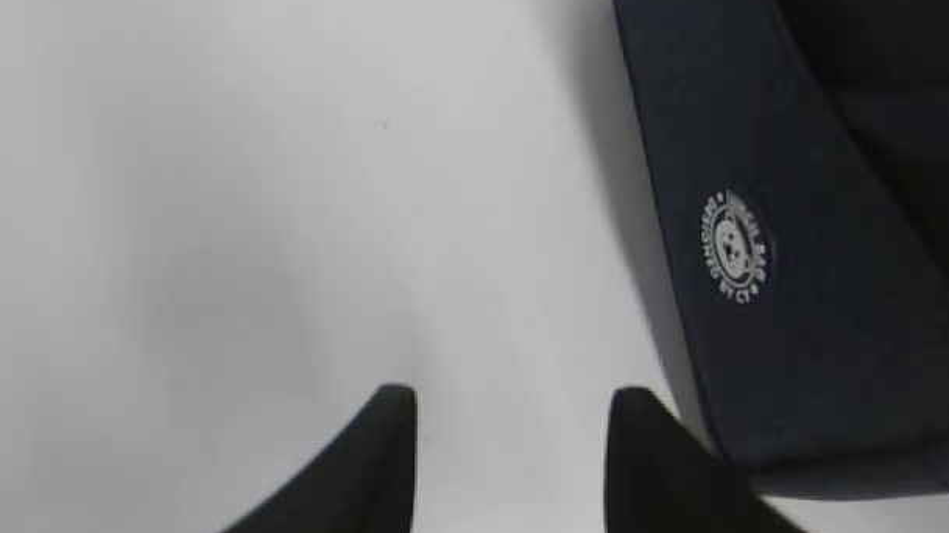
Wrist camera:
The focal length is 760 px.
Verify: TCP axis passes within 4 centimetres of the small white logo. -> no
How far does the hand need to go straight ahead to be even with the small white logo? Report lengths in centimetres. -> about 11.9 centimetres
